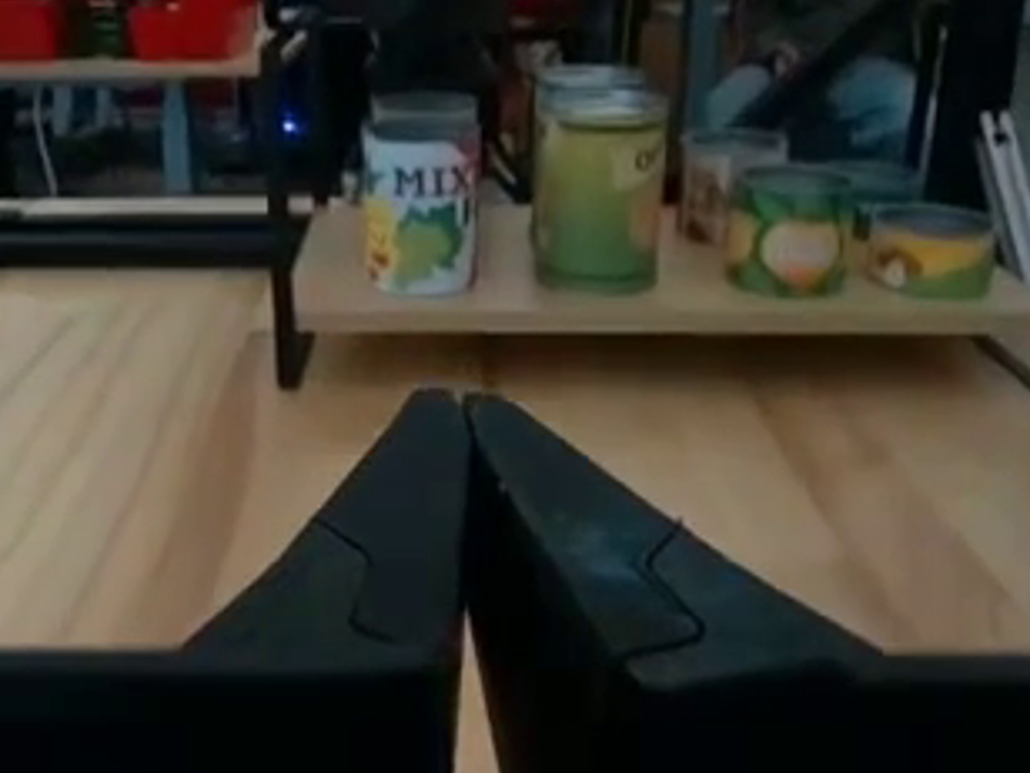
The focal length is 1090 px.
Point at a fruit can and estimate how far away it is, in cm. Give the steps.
Pixel: (416, 189)
Opposite edges: (419, 118), (419, 296)
Size in pixels = 296 - 118 = 178 px
Actual size: about 9.6 cm
Distance = focal length * actual size / size in pixels = 1090 * 9.6 / 178 = 58.8 cm
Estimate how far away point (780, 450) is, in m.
0.52
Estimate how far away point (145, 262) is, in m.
0.79
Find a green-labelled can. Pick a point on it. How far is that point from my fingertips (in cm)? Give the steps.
Where the fingertips would meet: at (481, 453), depth: about 11.0 cm
Green-labelled can: at (600, 152), depth: about 56.8 cm
Ahead = object depth - fingertip depth = 56.8 - 11.0 = 45.8 cm
Right of the fingertips: about 10.5 cm
Down from the fingertips: about -7.8 cm
Total distance = sqrt(ahead^2 + right^2 + down^2) = sqrt(45.8^2 + 10.5^2 + (-7.8)^2) = 47.6 cm
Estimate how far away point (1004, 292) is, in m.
0.59
